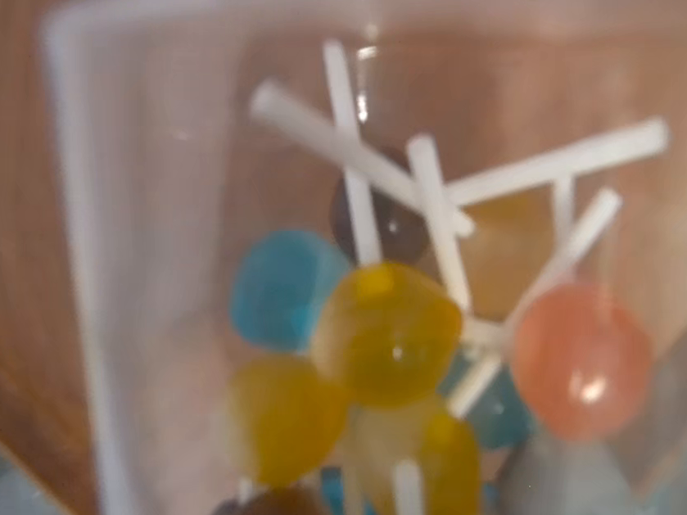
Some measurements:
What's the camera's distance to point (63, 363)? 17.8cm
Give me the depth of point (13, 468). 23.0cm
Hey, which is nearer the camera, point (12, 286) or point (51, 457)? Point (12, 286)
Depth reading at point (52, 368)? 18.2cm
